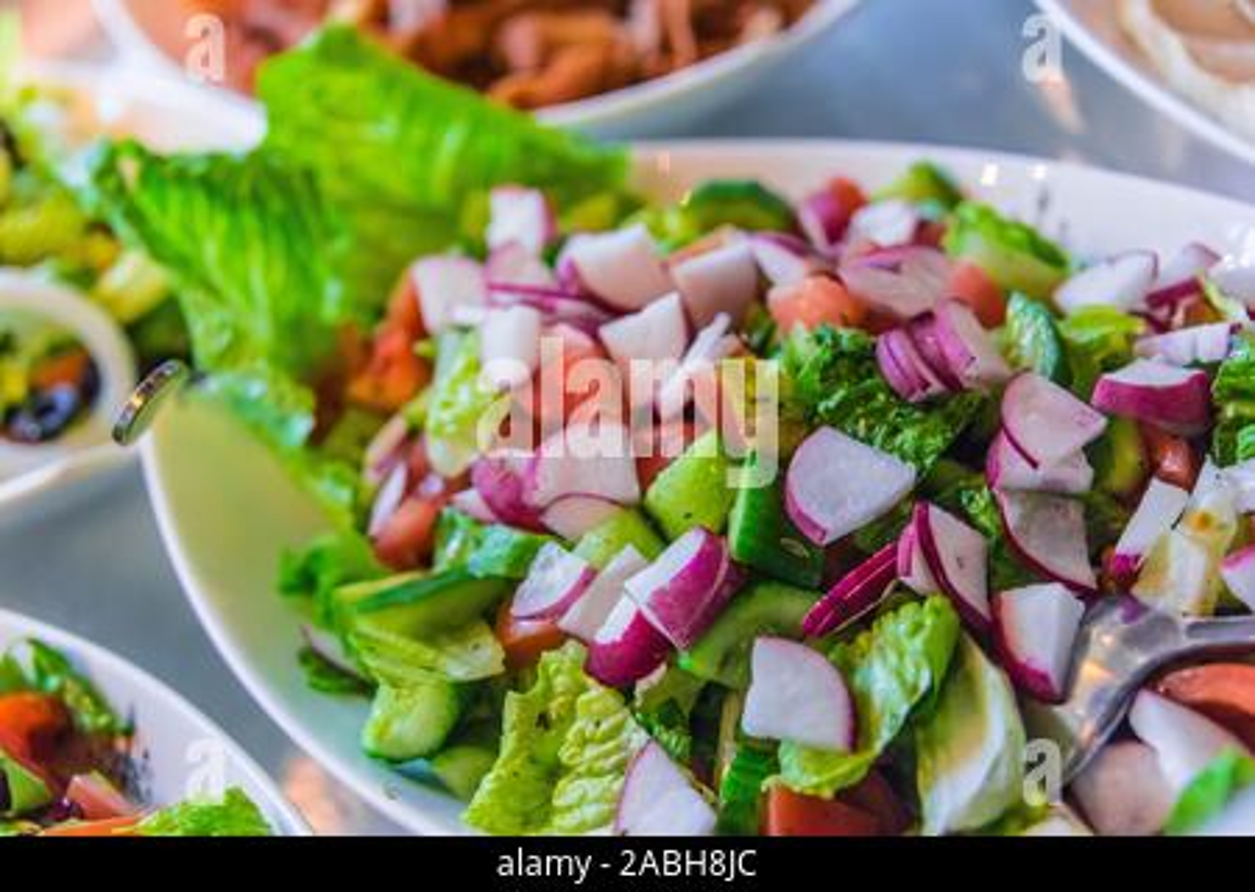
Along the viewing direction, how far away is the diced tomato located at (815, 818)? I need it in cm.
55.0 centimetres
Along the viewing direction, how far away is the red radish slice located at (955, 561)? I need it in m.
0.569 metres
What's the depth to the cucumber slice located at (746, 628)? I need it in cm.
58.5 centimetres
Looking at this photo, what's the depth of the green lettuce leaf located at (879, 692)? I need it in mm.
559 millimetres
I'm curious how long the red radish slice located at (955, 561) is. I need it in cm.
3.0 centimetres
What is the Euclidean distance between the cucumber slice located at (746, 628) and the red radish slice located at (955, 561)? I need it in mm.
50 millimetres
